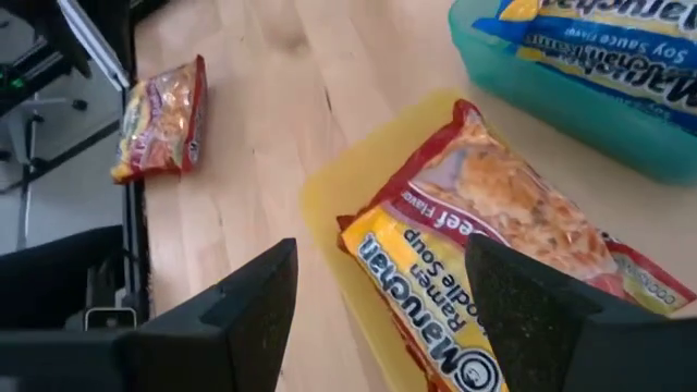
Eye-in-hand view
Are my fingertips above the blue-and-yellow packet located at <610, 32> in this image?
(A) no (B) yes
A
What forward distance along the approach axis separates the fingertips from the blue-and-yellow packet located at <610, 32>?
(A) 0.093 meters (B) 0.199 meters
A
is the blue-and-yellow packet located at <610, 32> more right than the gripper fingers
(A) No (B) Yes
B
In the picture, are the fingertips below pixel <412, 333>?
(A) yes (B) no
B
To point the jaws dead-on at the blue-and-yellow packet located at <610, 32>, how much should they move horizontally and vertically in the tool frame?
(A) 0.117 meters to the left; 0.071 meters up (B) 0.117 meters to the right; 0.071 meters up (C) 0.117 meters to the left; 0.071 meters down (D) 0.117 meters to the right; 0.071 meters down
B
